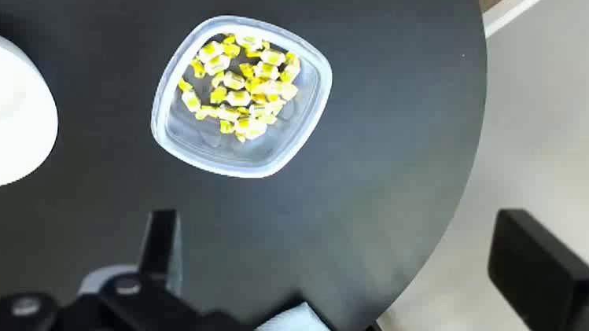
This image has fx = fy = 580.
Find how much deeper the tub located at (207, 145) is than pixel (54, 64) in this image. 8.6 cm
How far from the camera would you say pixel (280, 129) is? 65.8 cm
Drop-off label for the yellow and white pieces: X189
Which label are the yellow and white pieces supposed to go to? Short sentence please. They should go to X189.
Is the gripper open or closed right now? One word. Open
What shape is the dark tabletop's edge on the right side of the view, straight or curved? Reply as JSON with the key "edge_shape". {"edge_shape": "curved"}
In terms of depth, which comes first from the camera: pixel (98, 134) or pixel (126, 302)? pixel (126, 302)
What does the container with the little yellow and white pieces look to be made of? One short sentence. It looks like clear or translucent plastic.
